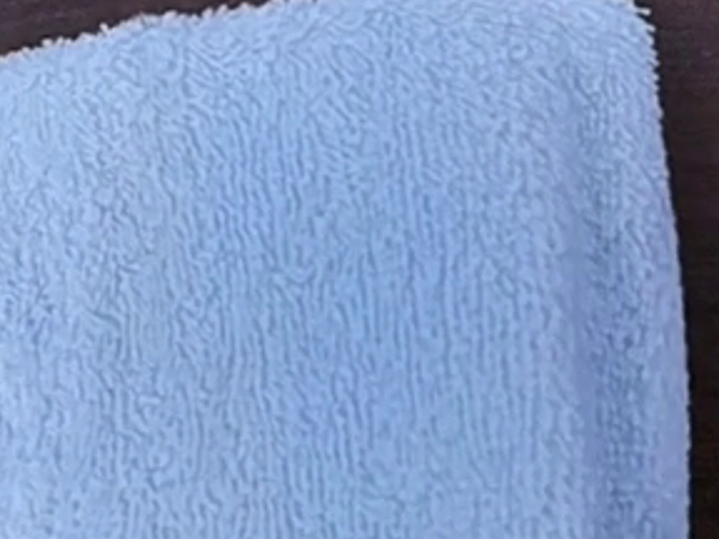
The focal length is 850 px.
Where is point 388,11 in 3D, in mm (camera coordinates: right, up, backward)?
(3, 39, -124)

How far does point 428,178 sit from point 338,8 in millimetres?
33

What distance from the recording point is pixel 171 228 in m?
0.122

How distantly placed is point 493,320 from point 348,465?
0.026m

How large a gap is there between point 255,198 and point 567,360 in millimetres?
49

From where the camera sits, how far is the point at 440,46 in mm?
120

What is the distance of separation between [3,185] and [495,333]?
0.270ft

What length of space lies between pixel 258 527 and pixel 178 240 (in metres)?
0.042

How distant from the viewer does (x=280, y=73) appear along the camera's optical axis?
4.92 inches

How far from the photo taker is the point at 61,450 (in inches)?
4.61

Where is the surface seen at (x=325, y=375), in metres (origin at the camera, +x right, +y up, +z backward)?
(-0.004, -0.014, -0.112)

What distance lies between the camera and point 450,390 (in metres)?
0.106

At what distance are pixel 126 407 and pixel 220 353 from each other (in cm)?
1.6

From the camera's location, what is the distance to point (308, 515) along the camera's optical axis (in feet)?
0.350

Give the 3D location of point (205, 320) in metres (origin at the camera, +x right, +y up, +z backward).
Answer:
(-0.021, -0.007, -0.117)

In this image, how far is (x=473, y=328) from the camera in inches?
4.23

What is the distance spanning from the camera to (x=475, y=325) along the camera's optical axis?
0.107 metres

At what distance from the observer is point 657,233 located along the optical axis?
0.109m
